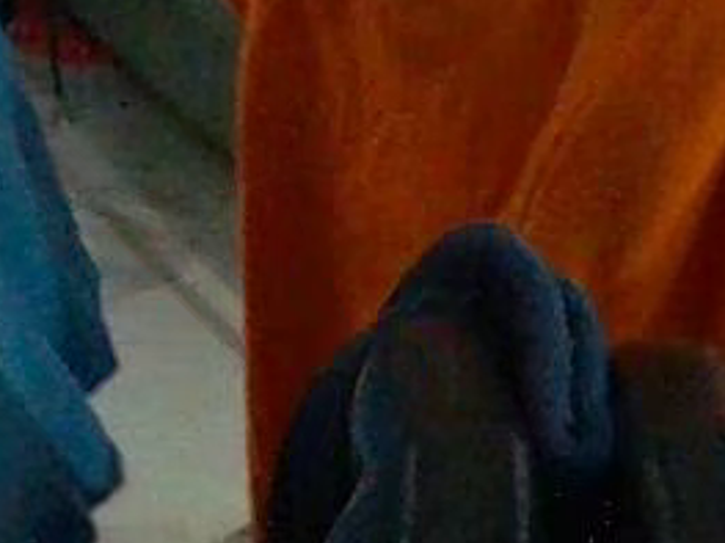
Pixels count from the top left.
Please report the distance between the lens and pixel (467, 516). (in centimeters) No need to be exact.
6 cm
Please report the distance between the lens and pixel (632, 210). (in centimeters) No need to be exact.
19 cm
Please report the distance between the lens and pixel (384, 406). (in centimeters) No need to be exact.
8 cm
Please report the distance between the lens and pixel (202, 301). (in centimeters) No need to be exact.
118 cm
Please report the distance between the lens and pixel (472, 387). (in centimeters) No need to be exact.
8 cm
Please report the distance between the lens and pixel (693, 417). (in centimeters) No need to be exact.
7 cm
